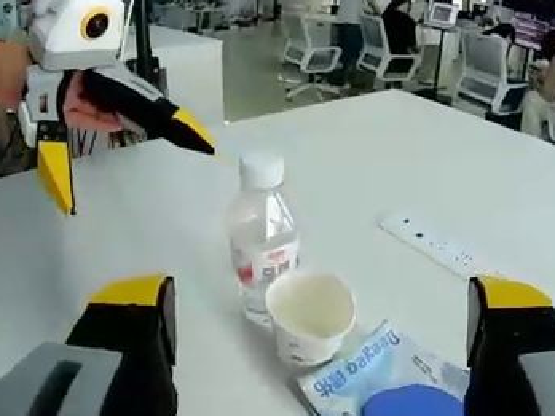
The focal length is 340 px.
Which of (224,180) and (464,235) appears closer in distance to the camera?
(464,235)

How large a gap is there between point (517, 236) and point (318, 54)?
3.006 metres

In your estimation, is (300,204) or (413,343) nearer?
(413,343)

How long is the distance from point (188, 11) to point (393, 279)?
17.510 feet

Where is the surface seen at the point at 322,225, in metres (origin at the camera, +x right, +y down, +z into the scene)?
(0.062, 0.025, 0.463)

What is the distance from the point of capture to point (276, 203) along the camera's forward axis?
0.256m

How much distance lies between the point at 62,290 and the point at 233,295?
20.8 centimetres

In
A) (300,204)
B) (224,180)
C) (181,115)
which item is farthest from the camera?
(224,180)

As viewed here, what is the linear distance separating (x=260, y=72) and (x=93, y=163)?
12.582ft

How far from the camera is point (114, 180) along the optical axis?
1.781 feet

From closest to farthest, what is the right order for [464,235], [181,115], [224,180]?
[181,115], [464,235], [224,180]

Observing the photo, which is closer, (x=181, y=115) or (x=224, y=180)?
(x=181, y=115)

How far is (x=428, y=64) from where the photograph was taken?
128.48 inches

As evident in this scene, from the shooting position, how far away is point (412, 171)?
1.899 feet

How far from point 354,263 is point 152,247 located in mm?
254

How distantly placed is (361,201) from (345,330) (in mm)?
304

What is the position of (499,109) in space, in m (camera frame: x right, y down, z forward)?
(1.631, -0.652, 2.003)

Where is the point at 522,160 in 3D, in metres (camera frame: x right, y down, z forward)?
(0.543, -0.078, 0.605)

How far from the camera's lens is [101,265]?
38.0 cm

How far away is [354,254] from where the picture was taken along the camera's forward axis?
0.413 meters

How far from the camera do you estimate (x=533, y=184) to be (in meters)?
0.519

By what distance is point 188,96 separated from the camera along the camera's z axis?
2.028 metres

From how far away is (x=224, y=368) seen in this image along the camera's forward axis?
0.935ft
